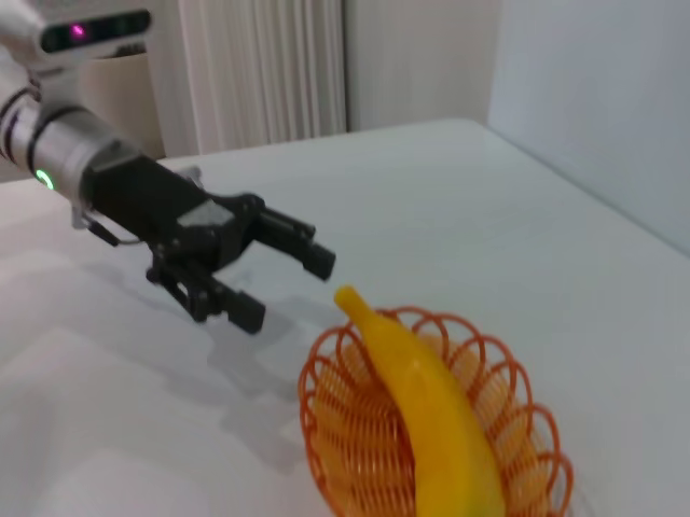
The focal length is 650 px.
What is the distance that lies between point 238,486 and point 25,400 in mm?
162

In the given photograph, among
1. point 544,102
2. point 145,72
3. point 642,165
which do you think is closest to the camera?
point 642,165

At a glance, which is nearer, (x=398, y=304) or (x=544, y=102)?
(x=398, y=304)

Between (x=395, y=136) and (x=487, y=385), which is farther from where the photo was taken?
(x=395, y=136)

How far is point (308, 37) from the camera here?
1.572 meters

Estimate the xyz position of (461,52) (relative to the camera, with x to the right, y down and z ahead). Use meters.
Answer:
(0.164, -0.308, 0.976)

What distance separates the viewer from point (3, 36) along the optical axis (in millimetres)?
361

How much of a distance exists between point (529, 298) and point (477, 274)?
4.9cm

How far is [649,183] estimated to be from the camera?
572 millimetres

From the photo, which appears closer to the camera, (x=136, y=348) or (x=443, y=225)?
(x=136, y=348)

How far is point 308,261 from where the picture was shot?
1.310ft

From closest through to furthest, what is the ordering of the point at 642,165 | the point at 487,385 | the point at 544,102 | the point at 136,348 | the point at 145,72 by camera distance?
the point at 487,385, the point at 136,348, the point at 642,165, the point at 544,102, the point at 145,72

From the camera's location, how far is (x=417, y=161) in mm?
724

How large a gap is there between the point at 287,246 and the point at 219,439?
0.396 ft

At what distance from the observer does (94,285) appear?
0.526 meters

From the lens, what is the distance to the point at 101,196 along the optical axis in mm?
394

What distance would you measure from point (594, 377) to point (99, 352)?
1.080 feet

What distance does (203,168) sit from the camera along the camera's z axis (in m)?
0.721

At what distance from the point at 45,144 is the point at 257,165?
34.1 cm

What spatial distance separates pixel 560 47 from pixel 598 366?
37.1 cm

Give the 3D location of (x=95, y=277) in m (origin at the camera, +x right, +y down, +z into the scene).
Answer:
(-0.209, 0.015, 0.537)

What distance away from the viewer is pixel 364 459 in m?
0.352

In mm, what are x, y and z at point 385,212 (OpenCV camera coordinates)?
(32, -44, 616)
